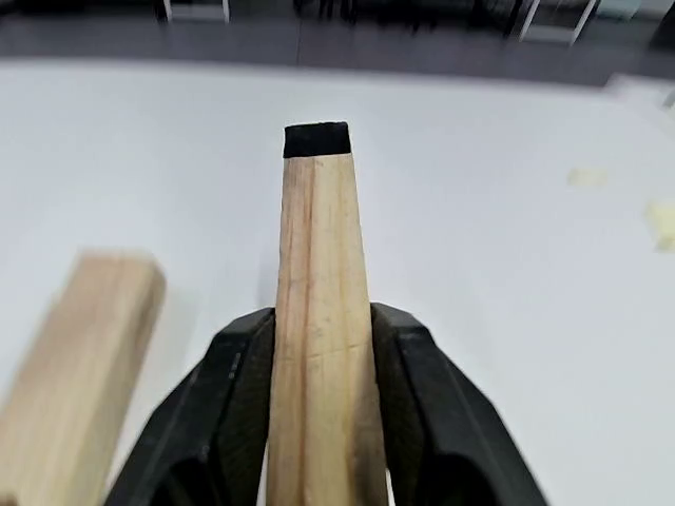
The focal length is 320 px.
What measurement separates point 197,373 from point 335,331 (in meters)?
0.037

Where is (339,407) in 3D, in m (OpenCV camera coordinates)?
(0.002, 0.031, 0.078)

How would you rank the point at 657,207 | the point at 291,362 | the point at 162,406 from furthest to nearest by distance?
the point at 657,207, the point at 291,362, the point at 162,406

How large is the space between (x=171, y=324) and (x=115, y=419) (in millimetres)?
49

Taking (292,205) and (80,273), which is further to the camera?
(80,273)

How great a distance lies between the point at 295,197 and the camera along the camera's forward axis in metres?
0.115

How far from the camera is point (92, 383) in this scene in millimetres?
127

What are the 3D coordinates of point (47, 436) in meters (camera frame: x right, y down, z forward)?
(-0.104, 0.057, 0.115)

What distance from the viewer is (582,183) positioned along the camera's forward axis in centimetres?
26.6

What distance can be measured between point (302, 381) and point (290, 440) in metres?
0.014

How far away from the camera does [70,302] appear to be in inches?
5.85

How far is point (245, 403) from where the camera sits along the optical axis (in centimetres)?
6.6

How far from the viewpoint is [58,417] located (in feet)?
0.390

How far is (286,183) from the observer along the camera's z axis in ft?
0.393

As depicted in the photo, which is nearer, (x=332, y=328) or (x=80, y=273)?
(x=332, y=328)

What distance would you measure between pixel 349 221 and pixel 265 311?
0.042m

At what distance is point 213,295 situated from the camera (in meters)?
0.178

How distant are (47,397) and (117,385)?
23mm

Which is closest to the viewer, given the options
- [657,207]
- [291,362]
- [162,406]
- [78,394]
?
[162,406]

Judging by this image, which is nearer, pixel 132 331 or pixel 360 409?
pixel 360 409

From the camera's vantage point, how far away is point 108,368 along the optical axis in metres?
0.132

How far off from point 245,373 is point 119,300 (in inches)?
4.59

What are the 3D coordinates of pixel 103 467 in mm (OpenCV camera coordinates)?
(-89, 73, 124)
